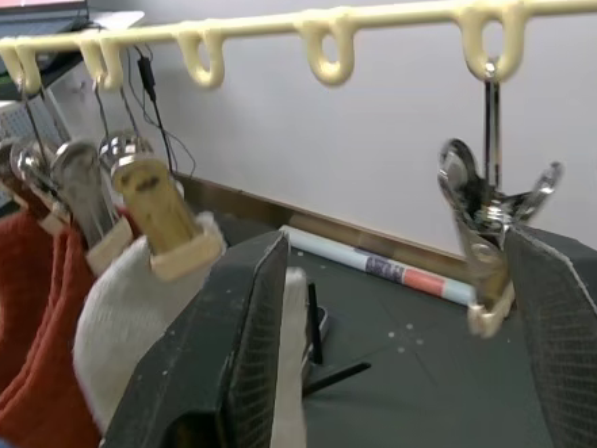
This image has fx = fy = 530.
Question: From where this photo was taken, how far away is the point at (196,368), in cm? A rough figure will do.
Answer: 7 centimeters.

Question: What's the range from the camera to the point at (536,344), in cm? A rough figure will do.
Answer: 9 centimeters.

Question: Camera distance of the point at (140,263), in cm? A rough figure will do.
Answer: 18 centimeters.

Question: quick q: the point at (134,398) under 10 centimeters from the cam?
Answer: Yep.

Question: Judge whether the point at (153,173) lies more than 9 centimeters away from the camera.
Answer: Yep.

